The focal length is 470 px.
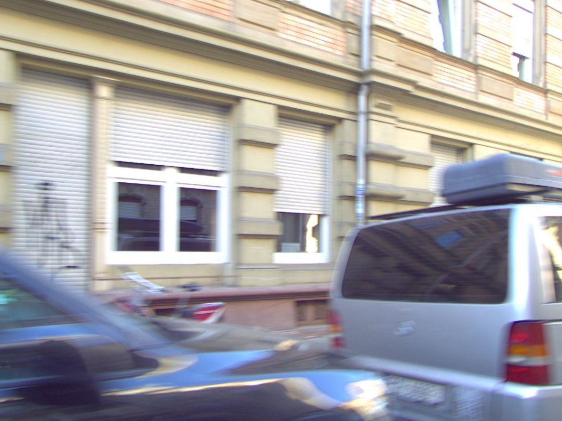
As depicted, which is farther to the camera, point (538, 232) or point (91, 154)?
point (91, 154)

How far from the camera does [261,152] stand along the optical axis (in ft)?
23.4

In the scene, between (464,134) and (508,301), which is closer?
(508,301)

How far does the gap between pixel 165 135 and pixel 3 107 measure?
6.87ft

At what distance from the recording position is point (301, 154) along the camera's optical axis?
806cm

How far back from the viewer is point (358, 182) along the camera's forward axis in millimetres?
8193

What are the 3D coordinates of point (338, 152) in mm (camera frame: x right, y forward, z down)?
(931, 8208, -946)

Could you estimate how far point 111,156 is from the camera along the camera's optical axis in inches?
239

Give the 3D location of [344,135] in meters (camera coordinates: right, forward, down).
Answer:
(1.05, 8.32, -1.23)

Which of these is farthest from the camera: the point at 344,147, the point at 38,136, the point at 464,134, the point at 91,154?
the point at 464,134

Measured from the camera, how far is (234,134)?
22.8 ft

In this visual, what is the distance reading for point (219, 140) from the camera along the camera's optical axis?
7.03 m

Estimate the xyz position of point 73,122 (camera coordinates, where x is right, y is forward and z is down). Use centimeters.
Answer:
(-263, 572, -108)

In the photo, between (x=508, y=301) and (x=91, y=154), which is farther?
(x=91, y=154)

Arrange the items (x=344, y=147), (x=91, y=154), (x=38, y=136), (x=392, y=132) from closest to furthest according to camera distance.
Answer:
(x=38, y=136) < (x=91, y=154) < (x=344, y=147) < (x=392, y=132)

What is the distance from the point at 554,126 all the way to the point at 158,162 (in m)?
10.0

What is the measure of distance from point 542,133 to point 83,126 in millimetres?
10749

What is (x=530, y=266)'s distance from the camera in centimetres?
293

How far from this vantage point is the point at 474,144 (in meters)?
10.5

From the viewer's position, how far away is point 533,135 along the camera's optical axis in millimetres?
12004

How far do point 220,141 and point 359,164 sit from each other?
8.27 ft

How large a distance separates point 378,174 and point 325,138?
3.61 feet

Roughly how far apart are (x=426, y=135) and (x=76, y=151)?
6.56m
